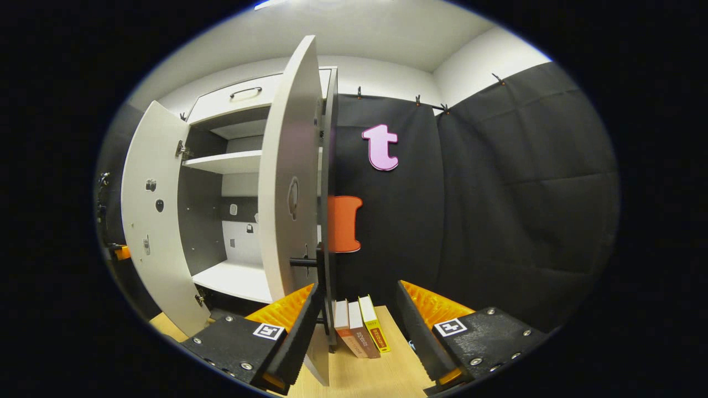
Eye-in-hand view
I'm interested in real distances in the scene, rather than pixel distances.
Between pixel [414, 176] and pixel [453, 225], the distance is 339 millimeters.
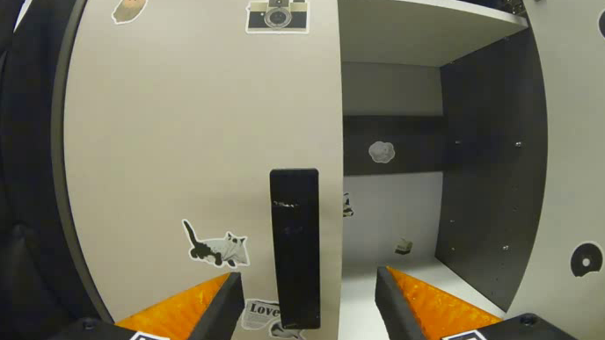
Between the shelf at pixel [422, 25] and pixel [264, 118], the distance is 252 millimeters.
